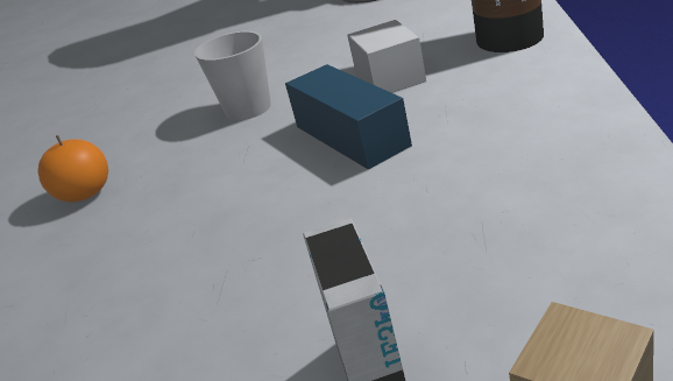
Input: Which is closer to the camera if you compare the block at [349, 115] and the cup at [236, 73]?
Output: The block.
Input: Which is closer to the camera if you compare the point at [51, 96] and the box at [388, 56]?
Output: The box at [388, 56].
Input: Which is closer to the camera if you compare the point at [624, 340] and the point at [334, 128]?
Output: The point at [624, 340].
